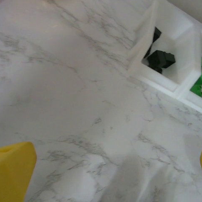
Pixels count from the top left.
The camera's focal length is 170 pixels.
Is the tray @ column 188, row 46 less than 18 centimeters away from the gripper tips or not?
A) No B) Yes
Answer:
A
